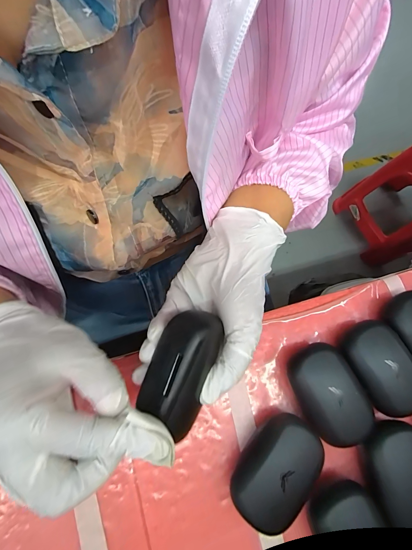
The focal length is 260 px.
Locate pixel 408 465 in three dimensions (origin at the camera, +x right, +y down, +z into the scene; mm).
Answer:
(168, 158, 218)

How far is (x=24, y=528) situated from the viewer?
0.21m

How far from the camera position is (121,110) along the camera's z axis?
0.482ft

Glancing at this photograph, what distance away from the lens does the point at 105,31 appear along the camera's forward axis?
0.361ft

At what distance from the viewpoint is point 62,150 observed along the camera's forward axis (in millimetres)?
158

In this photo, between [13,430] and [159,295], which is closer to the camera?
[13,430]

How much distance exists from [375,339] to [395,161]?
1.01 metres

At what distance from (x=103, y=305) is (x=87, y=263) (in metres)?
0.12

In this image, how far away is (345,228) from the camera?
3.960ft

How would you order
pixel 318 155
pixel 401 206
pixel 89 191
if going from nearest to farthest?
pixel 89 191, pixel 318 155, pixel 401 206

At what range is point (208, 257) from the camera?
0.20 metres

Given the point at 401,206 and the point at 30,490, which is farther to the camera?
the point at 401,206

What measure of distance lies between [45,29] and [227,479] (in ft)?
1.05

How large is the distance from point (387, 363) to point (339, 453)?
9.7 centimetres

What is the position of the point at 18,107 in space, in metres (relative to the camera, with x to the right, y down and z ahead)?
(-0.097, -0.087, 0.137)

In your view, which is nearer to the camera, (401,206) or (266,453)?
(266,453)

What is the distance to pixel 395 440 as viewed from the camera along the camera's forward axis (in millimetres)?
228

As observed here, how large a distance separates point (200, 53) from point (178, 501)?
312mm

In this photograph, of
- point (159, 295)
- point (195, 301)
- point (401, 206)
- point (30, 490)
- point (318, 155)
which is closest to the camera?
point (30, 490)

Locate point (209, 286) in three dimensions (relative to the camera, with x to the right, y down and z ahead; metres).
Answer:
(0.003, 0.009, 0.201)

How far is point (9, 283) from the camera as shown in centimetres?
22.4

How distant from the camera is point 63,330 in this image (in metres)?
0.16

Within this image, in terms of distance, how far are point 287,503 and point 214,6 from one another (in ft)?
0.99
